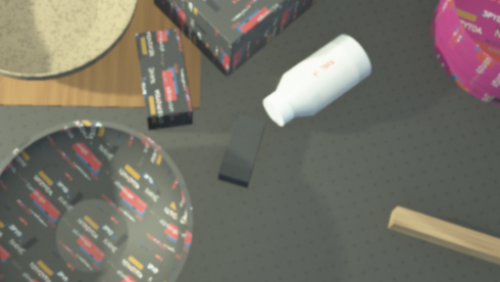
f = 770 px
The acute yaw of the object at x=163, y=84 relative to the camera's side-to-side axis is 80°.
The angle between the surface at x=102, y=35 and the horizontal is 29°.
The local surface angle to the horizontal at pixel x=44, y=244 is 27°.
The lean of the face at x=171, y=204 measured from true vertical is 40°.
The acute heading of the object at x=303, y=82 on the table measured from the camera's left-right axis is 38°.
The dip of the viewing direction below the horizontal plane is 71°.
